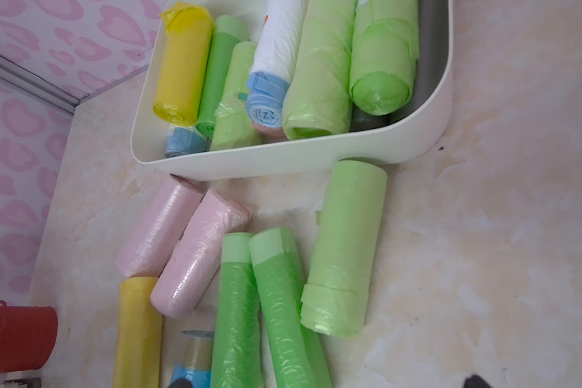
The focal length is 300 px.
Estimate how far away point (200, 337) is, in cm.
30.0
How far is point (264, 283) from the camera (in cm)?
27.5
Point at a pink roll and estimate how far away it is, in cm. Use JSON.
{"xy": [146, 252], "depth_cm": 36.2}
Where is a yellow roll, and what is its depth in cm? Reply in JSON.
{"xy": [188, 21], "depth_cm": 36.6}
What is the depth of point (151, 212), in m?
0.370
